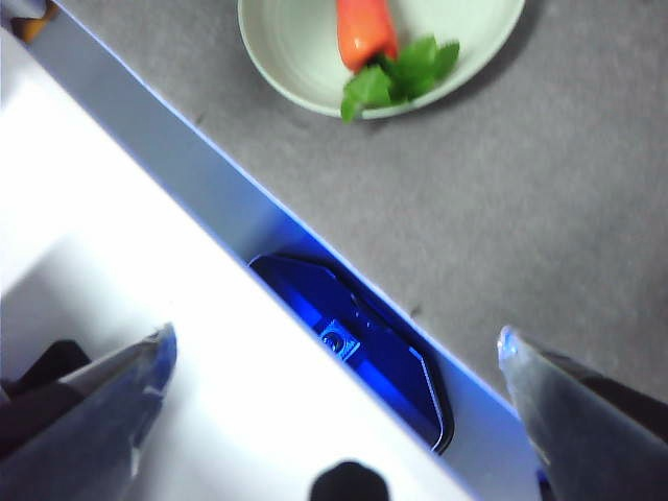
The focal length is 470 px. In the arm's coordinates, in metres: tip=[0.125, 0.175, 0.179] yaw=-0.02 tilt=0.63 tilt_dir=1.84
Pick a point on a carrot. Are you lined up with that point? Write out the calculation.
Carrot: pixel (364, 31)
Spot straight below the gripper: (394, 351)
Gap right in the image: about -0.012 m
Gap up in the image: about 0.196 m
Image right, in the arm's axes = (cos(yaw), sin(yaw)) = (cos(-0.02), sin(-0.02)) = (1.000, -0.020)
Image up, in the arm's axes = (-sin(yaw), cos(yaw)) = (0.020, 1.000)
Move = gap right * image right + gap up * image up = -0.012 * (1.000, -0.020) + 0.196 * (0.020, 1.000) = (-0.008, 0.196) m
New position = tip + move = (0.125, 0.175) + (-0.008, 0.196) = (0.117, 0.371) m
Length of the move = sqrt((-0.008)^2 + 0.196^2) = 0.196 m
Lined up (within 0.02 m)? 0.196 >= 0.02, so no
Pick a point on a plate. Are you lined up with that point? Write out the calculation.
Plate: pixel (304, 63)
Spot straight below the gripper: (394, 351)
Gap right in the image: about -0.063 m
Gap up in the image: about 0.206 m
Image right, in the arm's axes = (cos(yaw), sin(yaw)) = (cos(-0.02), sin(-0.02)) = (1.000, -0.020)
Image up, in the arm's axes = (-sin(yaw), cos(yaw)) = (0.020, 1.000)
Move = gap right * image right + gap up * image up = -0.063 * (1.000, -0.020) + 0.206 * (0.020, 1.000) = (-0.059, 0.207) m
New position = tip + move = (0.125, 0.175) + (-0.059, 0.207) = (0.066, 0.382) m
Length of the move = sqrt((-0.059)^2 + 0.207^2) = 0.215 m
Lined up (within 0.02 m)? 0.215 >= 0.02, so no
